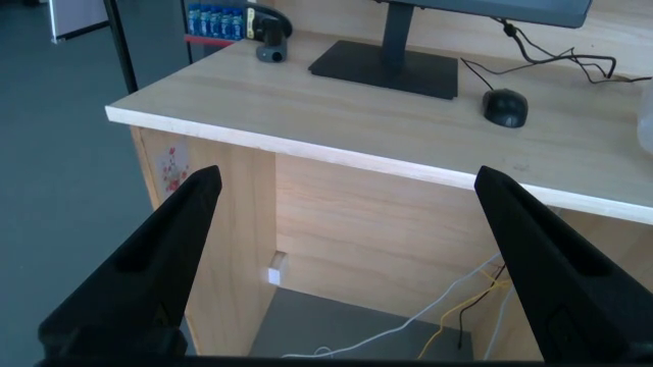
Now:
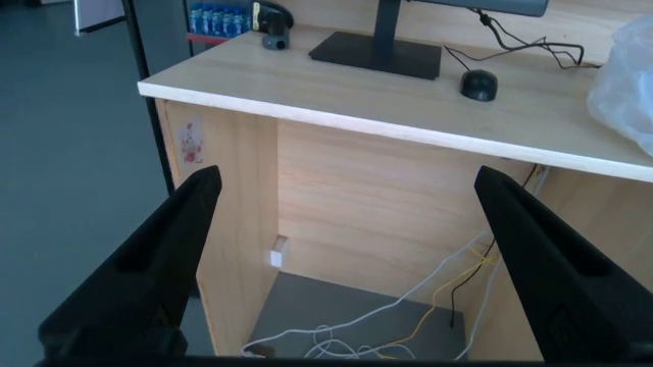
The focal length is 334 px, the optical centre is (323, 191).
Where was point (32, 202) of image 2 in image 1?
[21, 210]
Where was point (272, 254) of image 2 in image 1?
[270, 271]
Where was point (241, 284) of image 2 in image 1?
[236, 309]
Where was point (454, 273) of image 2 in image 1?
[463, 294]
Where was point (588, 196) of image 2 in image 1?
[618, 225]
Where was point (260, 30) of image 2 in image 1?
[255, 38]
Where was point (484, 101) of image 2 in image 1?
[512, 127]
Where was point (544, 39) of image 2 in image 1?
[572, 50]
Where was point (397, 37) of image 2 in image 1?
[408, 47]
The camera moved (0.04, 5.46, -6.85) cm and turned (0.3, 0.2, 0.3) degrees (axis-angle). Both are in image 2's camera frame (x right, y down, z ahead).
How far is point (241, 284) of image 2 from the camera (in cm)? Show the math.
Same point in image 1: (236, 309)
Lens distortion: small
With the camera's turn undone = (236, 309) rotated by (-0.3, -0.2, -0.3) degrees = (235, 312)
Parallax in y = 312 - 284 = 28 px
Pixels from centre = 312 - 191 = 121 px
Depth = (focal length × move down - pixels from centre × move ahead) / parallax = (334 × 5.46 - 121 × (-6.85)) / 28 = (1823.64 - (-828.85)) / 28 = 2652.49 / 28 = 94.7 cm
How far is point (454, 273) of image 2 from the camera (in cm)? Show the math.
Same point in image 1: (463, 294)
Lens distortion: small
With the camera's turn undone = (463, 294) rotated by (-0.3, -0.2, -0.3) degrees = (462, 295)
Parallax in y = 295 - 273 = 22 px
Pixels from centre = 295 - 191 = 104 px
Depth = (focal length × move down - pixels from centre × move ahead) / parallax = (334 × 5.46 - 104 × (-6.85)) / 22 = (1823.64 - (-712.4)) / 22 = 2536.04 / 22 = 115.3 cm
